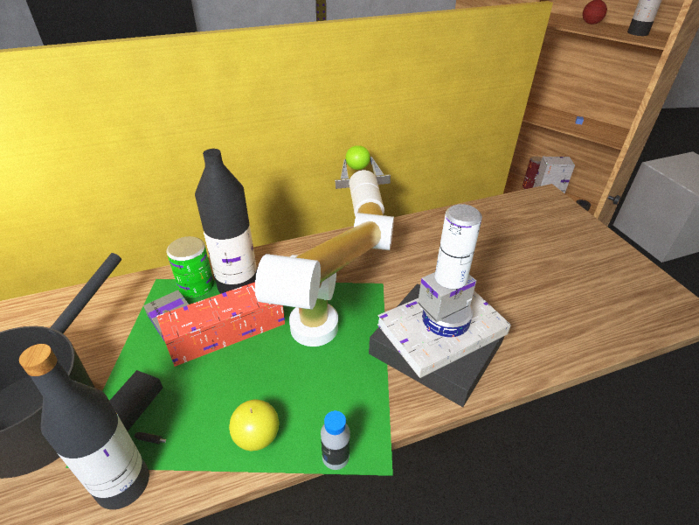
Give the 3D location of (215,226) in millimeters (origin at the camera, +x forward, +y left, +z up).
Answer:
(865, 245, 66)

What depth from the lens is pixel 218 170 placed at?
82.3cm

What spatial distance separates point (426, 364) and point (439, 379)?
0.043 metres

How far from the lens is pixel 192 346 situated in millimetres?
846

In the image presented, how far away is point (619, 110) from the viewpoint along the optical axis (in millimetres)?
1660

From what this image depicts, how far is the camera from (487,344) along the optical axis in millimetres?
839

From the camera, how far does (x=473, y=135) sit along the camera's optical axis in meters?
1.388

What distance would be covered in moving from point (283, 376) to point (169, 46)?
0.704 metres

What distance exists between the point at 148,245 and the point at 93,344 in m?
0.403

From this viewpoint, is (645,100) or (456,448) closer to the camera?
(645,100)

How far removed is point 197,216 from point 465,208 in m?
0.784

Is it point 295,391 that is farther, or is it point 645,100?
point 645,100

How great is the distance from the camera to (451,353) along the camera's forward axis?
79.1 centimetres

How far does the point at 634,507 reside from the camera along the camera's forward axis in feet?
4.319

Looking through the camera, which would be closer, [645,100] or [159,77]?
[159,77]

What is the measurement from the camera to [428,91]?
4.085 ft

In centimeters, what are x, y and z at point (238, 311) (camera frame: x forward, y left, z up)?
(86.1, 20.1, -9.0)
